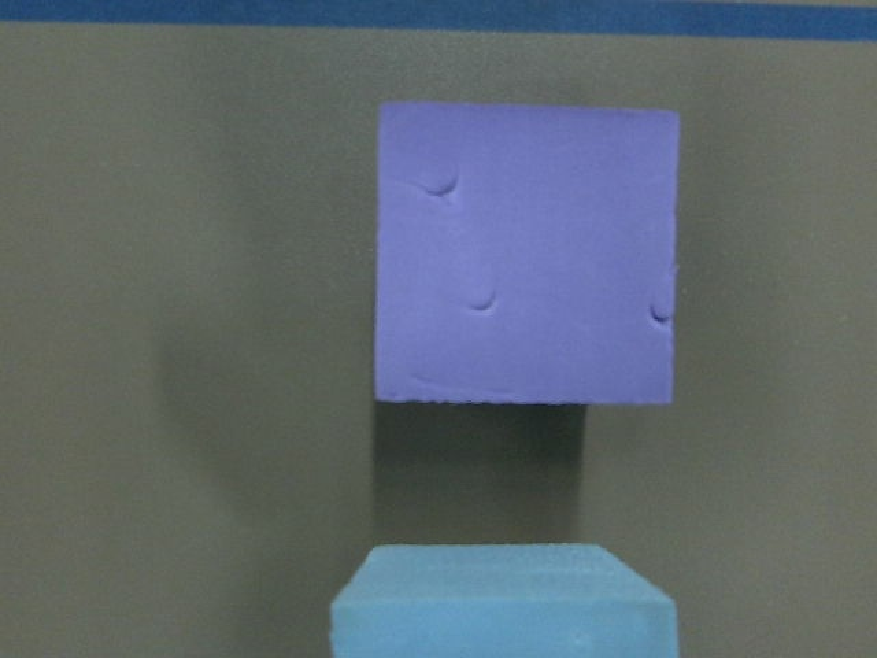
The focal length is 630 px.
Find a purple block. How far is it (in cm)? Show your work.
Pixel: (528, 215)
Edge pixels: (378, 251), (674, 257)
Size in the image = sqrt((674 - 378)^2 + (257 - 251)^2) = 296 px
Actual size ≈ 6.0 cm
Depth = focal length * actual size / size in the image = 630 * 6.0 / 296 = 12.8 cm
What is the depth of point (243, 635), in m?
0.192
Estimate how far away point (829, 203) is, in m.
0.189
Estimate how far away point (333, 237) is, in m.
0.185
